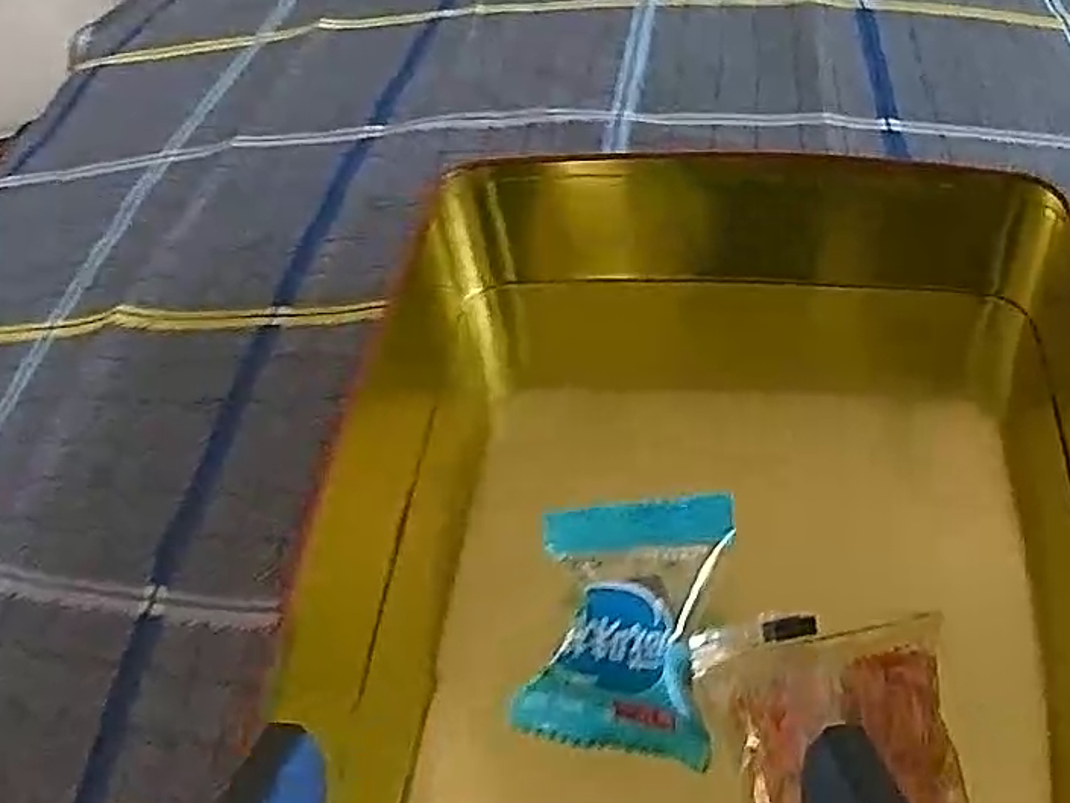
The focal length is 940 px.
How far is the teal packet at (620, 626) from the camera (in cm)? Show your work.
Physical span ≈ 5.3 cm
Opposite edges: (607, 746), (634, 503)
Apparent span = sqrt((634 - 607)^2 + (746 - 503)^2) = 244 px
Depth = focal length * physical span / apparent span = 940 * 5.3 / 244 = 20.4 cm
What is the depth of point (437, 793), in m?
0.20
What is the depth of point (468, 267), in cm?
26.7
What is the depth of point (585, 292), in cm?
27.6
